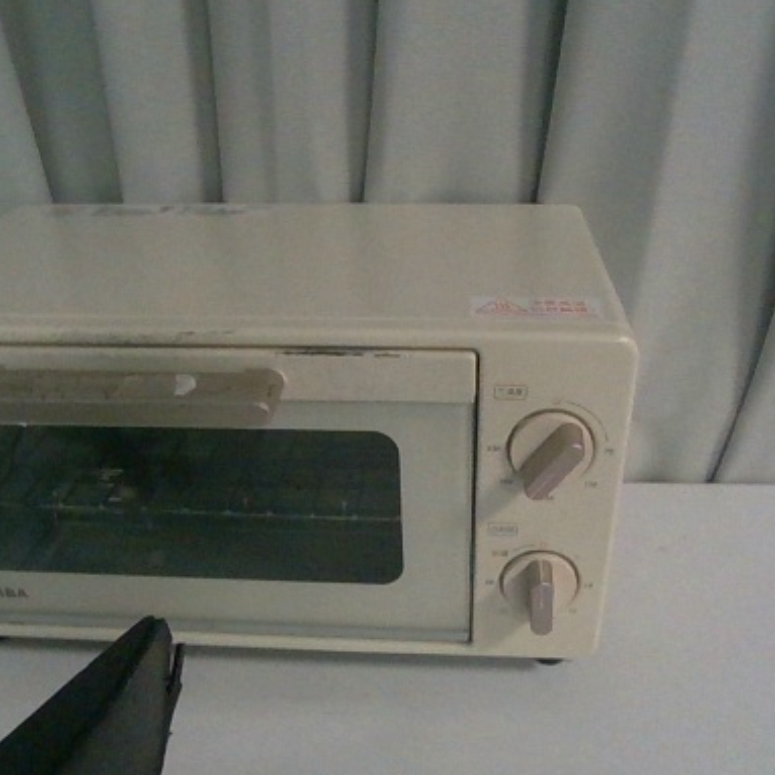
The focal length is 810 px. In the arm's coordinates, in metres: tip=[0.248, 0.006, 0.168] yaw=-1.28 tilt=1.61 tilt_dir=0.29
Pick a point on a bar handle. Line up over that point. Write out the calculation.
Bar handle: at (116, 393)
Spot straight below the gripper: below the picture
Gap right in the picture: about -0.122 m
Gap up in the picture: about 0.211 m
Picture right, in the arm's axes = (cos(yaw), sin(yaw)) = (cos(-1.28), sin(-1.28)) = (0.287, -0.958)
Picture up, in the arm's axes = (-sin(yaw), cos(yaw)) = (0.958, 0.287)
Move = gap right * picture right + gap up * picture up = -0.122 * (0.287, -0.958) + 0.211 * (0.958, 0.287) = (0.167, 0.177) m
New position = tip + move = (0.248, 0.006) + (0.167, 0.177) = (0.415, 0.183) m
Length of the move = sqrt(0.167^2 + 0.177^2) = 0.243 m
Already lined up (within 0.02 m)? 0.243 >= 0.02, so no
